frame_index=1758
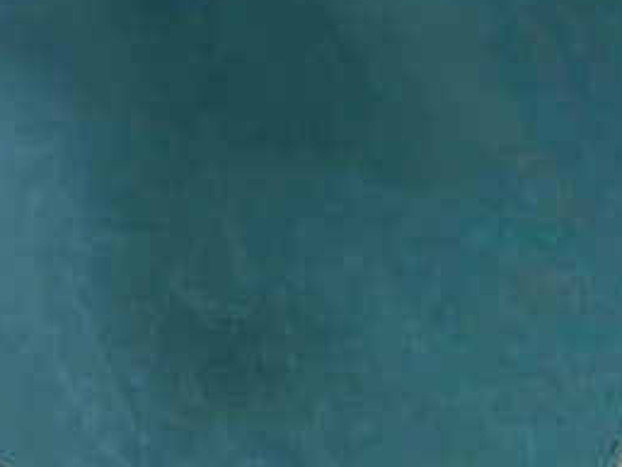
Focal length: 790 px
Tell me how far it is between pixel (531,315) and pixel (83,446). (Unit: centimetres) 9.9
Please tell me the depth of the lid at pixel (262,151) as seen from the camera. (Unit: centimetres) 15.6
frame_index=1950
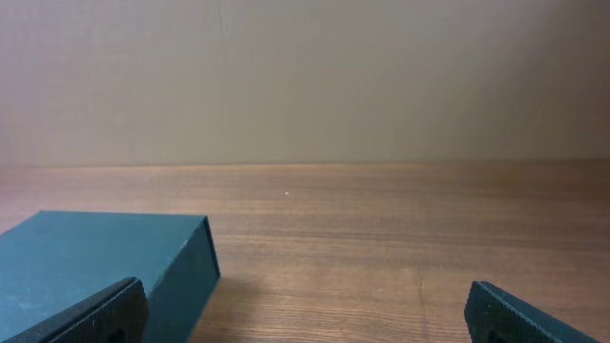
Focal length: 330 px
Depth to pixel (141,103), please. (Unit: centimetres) 63.2
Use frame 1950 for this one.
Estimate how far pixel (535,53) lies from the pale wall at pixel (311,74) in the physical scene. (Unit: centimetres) 36.2
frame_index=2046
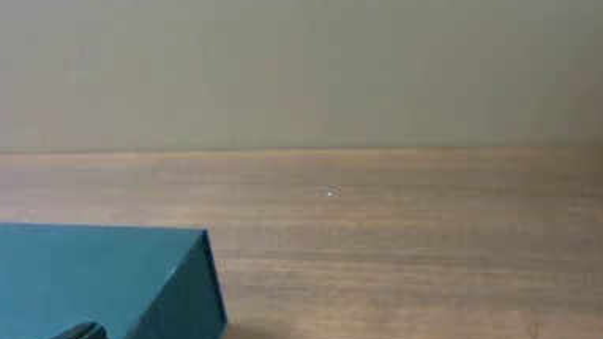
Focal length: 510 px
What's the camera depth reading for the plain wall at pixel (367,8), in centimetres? 56.6
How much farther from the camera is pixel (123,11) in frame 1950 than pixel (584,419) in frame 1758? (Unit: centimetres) 42.1
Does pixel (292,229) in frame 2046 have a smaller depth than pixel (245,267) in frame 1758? No.
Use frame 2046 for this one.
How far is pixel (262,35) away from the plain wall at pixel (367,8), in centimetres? 12.6
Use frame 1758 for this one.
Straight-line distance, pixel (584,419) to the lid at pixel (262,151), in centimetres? 8.0
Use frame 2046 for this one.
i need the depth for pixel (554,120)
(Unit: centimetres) 57.6
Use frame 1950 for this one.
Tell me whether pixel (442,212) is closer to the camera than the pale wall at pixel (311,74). Yes.
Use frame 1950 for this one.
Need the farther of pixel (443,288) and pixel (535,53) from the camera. pixel (535,53)
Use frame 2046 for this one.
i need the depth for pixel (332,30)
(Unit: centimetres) 58.6
